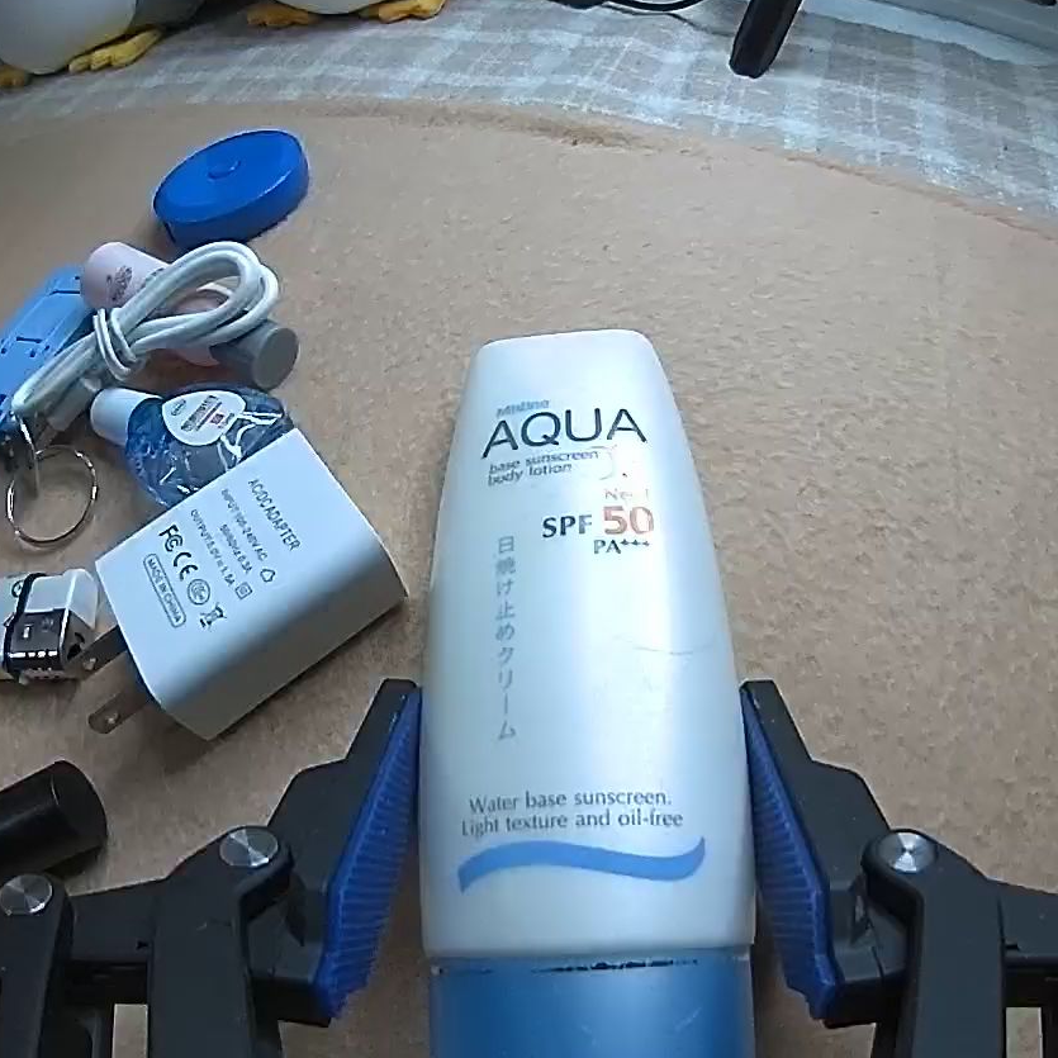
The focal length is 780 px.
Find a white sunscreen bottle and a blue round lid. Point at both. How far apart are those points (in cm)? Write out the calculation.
White sunscreen bottle: at (588, 850), depth ≈ 8.7 cm
Blue round lid: at (243, 181), depth ≈ 20.1 cm
Offset across the image ≈ 16.7 cm
Depth offset = 20.1 - 8.7 = 11.4 cm
Total distance = √(offset across the image² + depth offset²) = √(16.7² + 11.4²) = 20.2 cm
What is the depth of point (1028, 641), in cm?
12.9
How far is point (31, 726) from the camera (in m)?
0.126
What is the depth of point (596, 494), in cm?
11.7
